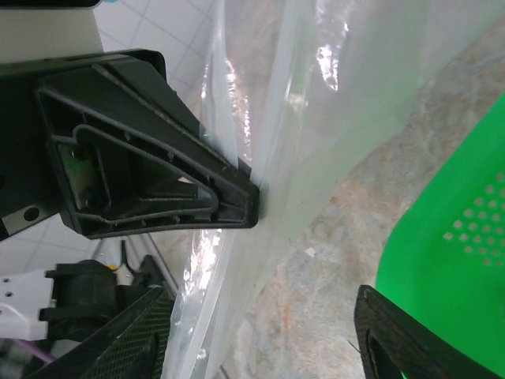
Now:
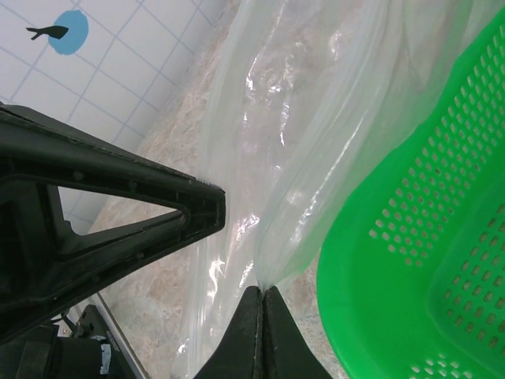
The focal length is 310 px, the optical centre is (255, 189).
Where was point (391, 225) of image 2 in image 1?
[472, 225]
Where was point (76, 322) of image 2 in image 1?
[136, 269]
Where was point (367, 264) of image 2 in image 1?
[437, 269]
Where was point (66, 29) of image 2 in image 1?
out of view
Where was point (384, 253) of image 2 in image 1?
[459, 255]
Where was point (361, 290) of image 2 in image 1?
[428, 299]
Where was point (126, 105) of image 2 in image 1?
[173, 55]
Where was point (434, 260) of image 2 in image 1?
out of view
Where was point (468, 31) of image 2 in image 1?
out of view
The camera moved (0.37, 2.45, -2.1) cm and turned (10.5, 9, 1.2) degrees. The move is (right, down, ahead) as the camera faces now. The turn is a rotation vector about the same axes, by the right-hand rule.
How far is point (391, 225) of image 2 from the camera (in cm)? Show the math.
In image 1: (472, 225)
Lens distortion: small
With the camera's turn undone = (472, 225) rotated by (-10.5, -9, -1.2) degrees = (413, 275)
Parallax in y = 275 - 225 = 50 px
Pixels from centre = 275 - 189 = 86 px
Depth = (focal length * move down - pixels from centre * move ahead) / parallax = (310 * 2.45 - 86 * (-2.1)) / 50 = (759.5 - (-180.6)) / 50 = 940.1 / 50 = 18.8 cm
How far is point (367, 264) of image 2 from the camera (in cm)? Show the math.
In image 1: (437, 269)
Lens distortion: small
With the camera's turn undone = (437, 269) rotated by (-10.5, -9, -1.2) degrees = (388, 321)
Parallax in y = 321 - 264 = 57 px
Pixels from centre = 321 - 189 = 132 px
Depth = (focal length * move down - pixels from centre * move ahead) / parallax = (310 * 2.45 - 132 * (-2.1)) / 57 = (759.5 - (-277.2)) / 57 = 1036.7 / 57 = 18.2 cm
